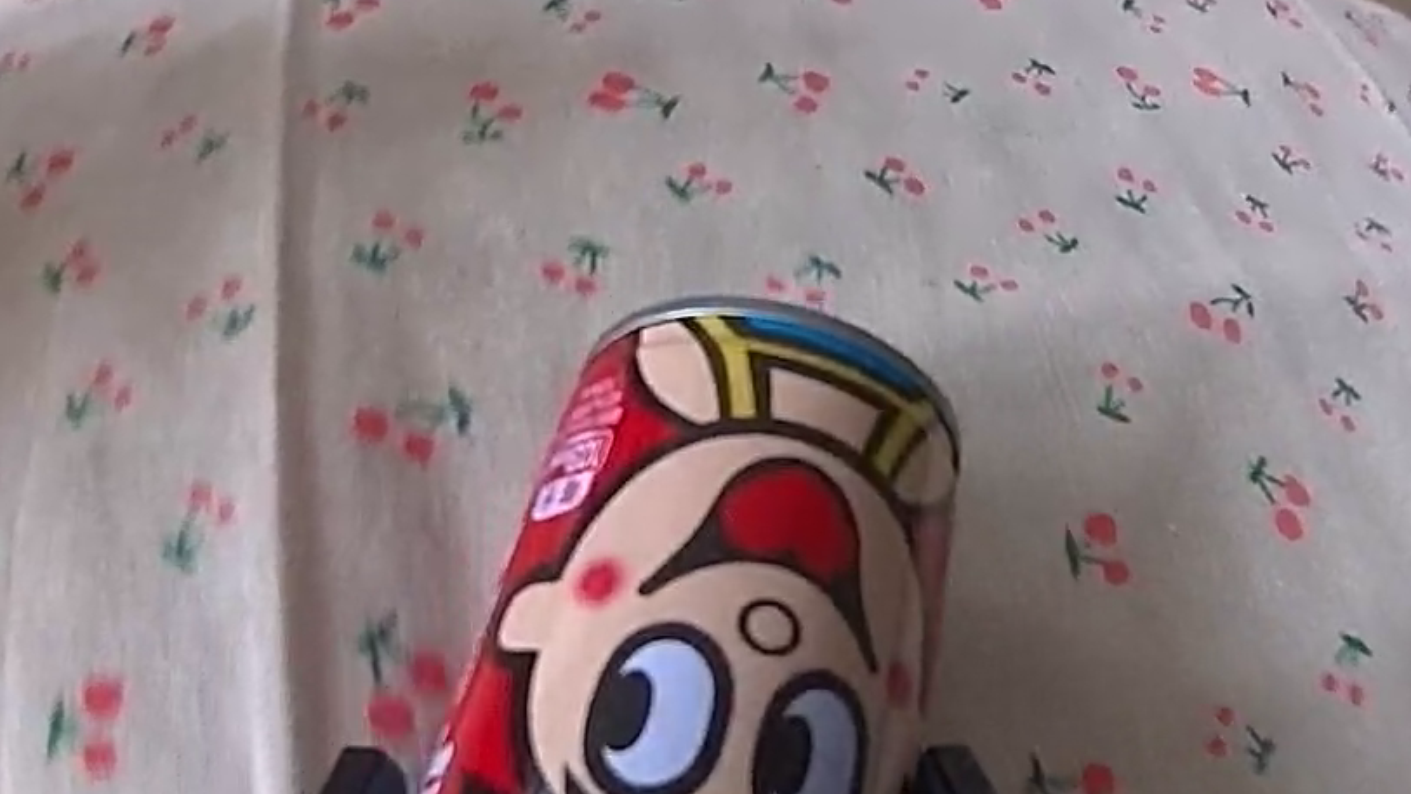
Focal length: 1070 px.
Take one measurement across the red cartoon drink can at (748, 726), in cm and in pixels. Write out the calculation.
True size ≈ 4.3 cm
Opposite edges: (477, 656), (910, 769)
Size in the image = √((910 − 477)² + (769 − 656)²) = 448 px
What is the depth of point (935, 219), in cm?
19.7
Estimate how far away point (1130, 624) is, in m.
0.158
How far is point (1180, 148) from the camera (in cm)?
22.1
